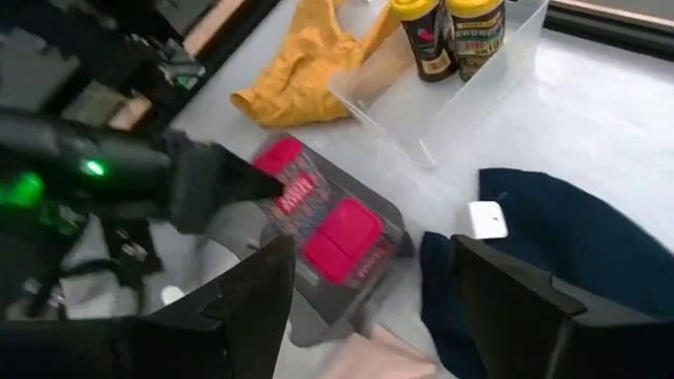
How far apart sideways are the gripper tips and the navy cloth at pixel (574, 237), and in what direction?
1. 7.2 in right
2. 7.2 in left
1
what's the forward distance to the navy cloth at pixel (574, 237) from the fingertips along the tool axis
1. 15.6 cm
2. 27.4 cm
1
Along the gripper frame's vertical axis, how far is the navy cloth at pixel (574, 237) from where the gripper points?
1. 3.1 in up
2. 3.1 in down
2
